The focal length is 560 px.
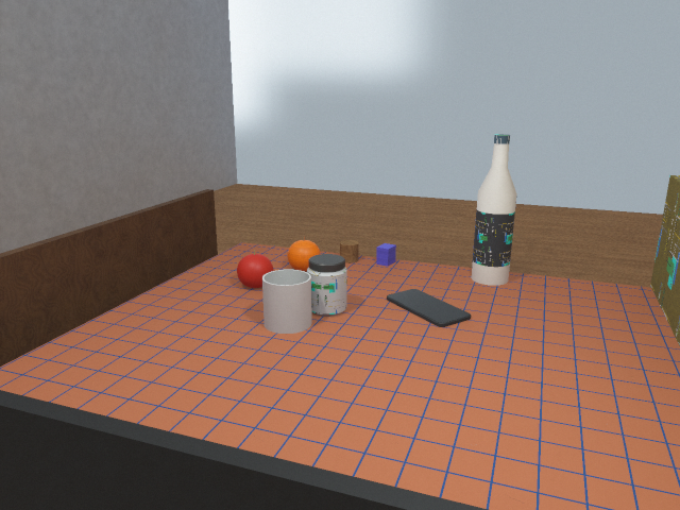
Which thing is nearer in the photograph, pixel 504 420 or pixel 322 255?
pixel 504 420

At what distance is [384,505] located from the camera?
0.403 metres

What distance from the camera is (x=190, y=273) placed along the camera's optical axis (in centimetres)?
121.8

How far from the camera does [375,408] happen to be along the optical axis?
719mm

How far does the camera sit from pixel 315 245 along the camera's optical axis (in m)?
1.220

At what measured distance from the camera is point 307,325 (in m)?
0.947

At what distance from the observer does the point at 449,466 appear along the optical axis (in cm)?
61.1

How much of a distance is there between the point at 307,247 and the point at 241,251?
0.244m

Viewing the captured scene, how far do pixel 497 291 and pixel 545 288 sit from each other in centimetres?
10.4

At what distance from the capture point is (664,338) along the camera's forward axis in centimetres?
92.0

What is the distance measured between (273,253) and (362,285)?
30.3cm

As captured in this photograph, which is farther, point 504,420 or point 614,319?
point 614,319

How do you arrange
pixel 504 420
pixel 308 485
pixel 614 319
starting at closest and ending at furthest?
pixel 308 485, pixel 504 420, pixel 614 319

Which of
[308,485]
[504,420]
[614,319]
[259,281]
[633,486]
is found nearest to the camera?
[308,485]

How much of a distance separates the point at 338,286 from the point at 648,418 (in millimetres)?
502

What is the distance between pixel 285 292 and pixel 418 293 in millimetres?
298

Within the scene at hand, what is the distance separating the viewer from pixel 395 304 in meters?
1.050

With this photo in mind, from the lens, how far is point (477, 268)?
1164 mm

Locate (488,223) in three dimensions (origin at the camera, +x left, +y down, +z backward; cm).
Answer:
(-29.7, -6.3, -112.4)

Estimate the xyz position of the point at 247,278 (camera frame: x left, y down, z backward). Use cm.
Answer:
(18.2, 4.7, -110.2)

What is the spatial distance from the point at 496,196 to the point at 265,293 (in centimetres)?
49.8

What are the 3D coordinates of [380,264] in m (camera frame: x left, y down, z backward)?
(-0.093, 0.021, -1.279)
